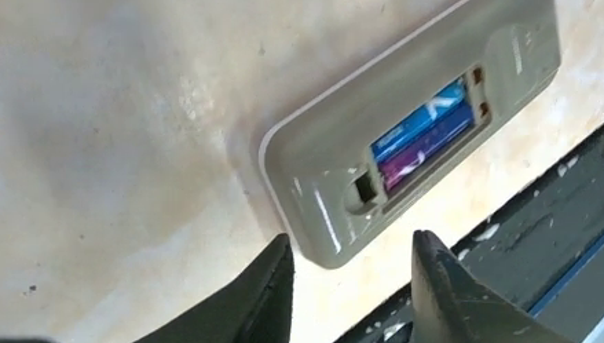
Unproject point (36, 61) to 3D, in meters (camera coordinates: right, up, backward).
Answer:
(-0.057, 0.024, -0.134)

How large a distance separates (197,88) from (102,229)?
0.140ft

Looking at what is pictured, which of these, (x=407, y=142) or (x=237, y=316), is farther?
(x=407, y=142)

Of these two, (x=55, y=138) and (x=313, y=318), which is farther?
(x=313, y=318)

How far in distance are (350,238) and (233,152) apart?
4.2 centimetres

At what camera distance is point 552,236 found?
287mm

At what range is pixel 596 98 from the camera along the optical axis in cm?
28.5

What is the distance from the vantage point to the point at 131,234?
158 millimetres

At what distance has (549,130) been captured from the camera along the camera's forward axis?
26.6 centimetres

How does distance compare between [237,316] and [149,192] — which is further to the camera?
[149,192]

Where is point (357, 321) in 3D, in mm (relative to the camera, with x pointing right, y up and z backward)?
(21, -55, -219)

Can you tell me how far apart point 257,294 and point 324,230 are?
67 millimetres

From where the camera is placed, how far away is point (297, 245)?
0.189 metres

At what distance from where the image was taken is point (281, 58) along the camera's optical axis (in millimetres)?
171

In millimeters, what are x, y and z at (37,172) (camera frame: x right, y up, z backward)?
(-60, 0, -141)

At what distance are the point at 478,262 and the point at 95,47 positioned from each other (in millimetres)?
181

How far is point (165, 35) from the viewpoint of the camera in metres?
0.150

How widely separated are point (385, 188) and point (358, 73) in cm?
3.5

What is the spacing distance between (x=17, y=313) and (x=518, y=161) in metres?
0.200

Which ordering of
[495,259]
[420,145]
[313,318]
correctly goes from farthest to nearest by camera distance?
[495,259] → [313,318] → [420,145]

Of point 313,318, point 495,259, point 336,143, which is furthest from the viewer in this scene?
point 495,259

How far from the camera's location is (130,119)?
0.150 metres

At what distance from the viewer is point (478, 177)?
9.49 inches
